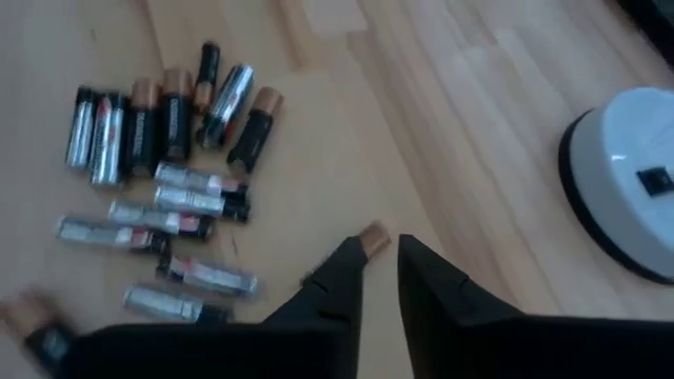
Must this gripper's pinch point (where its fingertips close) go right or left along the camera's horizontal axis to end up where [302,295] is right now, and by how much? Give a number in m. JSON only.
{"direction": "left", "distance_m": 0.018}

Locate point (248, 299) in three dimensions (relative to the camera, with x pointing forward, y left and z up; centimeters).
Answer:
(15.3, 4.1, -4.8)

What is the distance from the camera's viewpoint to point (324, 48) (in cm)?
21.8

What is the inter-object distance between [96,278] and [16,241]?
3.7 centimetres

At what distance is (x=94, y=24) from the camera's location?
191 mm

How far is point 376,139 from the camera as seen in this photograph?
19.9 centimetres

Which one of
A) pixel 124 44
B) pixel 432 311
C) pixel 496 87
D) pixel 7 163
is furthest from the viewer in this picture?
pixel 496 87

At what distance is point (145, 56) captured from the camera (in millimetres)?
190

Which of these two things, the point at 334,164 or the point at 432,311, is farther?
the point at 334,164

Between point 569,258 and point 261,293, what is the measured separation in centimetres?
17.2

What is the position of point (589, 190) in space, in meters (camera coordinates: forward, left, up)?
(0.198, -0.145, 0.001)

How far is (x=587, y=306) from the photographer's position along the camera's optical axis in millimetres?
186

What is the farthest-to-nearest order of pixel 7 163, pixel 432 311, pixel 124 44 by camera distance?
pixel 124 44, pixel 7 163, pixel 432 311

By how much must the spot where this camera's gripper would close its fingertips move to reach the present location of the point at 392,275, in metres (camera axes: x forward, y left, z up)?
(0.061, -0.016, -0.023)

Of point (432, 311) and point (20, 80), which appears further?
point (20, 80)

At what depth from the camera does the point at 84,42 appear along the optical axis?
0.609 feet

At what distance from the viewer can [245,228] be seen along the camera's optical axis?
6.49 inches

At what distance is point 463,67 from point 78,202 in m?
0.238

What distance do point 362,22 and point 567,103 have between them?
0.515 feet

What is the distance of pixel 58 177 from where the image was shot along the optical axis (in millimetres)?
157

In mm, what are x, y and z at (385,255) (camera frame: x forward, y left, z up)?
(174, -23, -32)

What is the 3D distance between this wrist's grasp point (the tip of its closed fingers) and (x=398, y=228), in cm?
7.5

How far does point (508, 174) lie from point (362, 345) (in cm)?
13.4

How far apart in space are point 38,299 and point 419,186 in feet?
0.593

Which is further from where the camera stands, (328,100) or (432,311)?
(328,100)

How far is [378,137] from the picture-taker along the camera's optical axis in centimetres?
20.0

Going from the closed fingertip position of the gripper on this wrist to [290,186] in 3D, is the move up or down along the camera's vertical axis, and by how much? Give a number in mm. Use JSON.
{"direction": "up", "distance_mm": 21}
